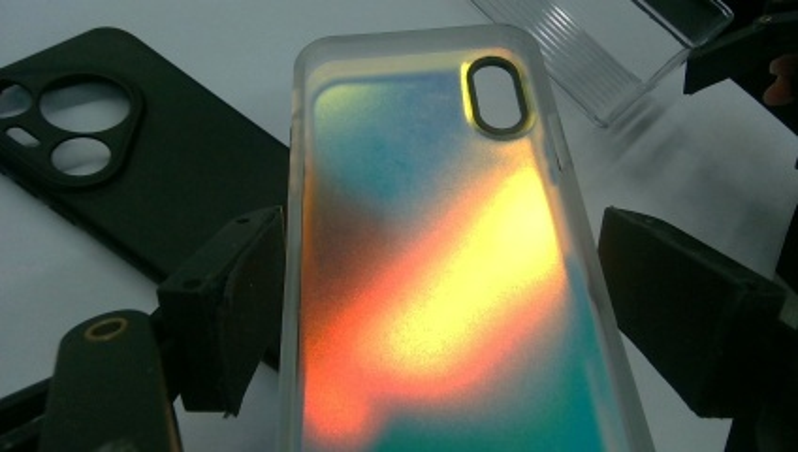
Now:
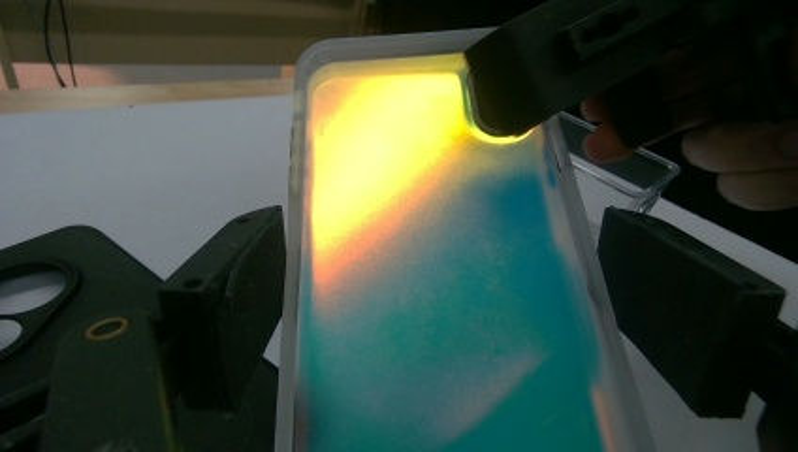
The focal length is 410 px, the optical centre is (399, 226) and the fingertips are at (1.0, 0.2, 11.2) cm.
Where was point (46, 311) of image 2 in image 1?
[124, 135]
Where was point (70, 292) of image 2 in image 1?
[139, 115]
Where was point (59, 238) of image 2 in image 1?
[98, 44]
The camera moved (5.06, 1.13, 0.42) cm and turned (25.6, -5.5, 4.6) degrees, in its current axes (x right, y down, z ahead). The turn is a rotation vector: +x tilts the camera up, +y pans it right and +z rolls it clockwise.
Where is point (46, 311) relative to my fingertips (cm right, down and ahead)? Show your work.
Same point in image 1: (124, 135)
Lens distortion: small
Corrected for the turn = (124, 135) rotated by (-25.6, 5.5, -4.6) degrees = (176, 341)
Disparity in x = 176 − 46 = 130 px
Pixels from centre = 176 − 399 = -223 px
Depth = (focal length × move right − pixels from centre × move ahead) / disparity = (410 × 5.06 − (-223) × 0.42) / 130 = (2074.6 − (-93.66)) / 130 = 2168.26 / 130 = 16.7 cm
Right of the camera ≈ -14.6 cm
Down from the camera ≈ 3.5 cm
Offset = (right, down, depth) − fingertips = (-14.6, 3.5, 16.7) − (1.0, 0.2, 11.2) = (-15.6, 3.3, 5.5) cm
Between the fingers? no
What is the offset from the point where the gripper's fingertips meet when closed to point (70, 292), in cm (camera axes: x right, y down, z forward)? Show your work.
Same point in image 1: (139, 115)
Lens distortion: small
Corrected for the turn = (139, 115) rotated by (-25.6, 5.5, -4.6) degrees = (193, 321)
Disparity in x = 193 − 70 = 123 px
Pixels from centre = 193 − 399 = -206 px
Depth = (focal length × move right − pixels from centre × move ahead) / disparity = (410 × 5.06 − (-206) × 0.42) / 123 = (2074.6 − (-86.52)) / 123 = 2161.12 / 123 = 17.6 cm
Right of the camera ≈ -14.3 cm
Down from the camera ≈ 2.9 cm
Offset = (right, down, depth) − fingertips = (-14.3, 2.9, 17.6) − (1.0, 0.2, 11.2) = (-15.3, 2.7, 6.4) cm
Between the fingers? no
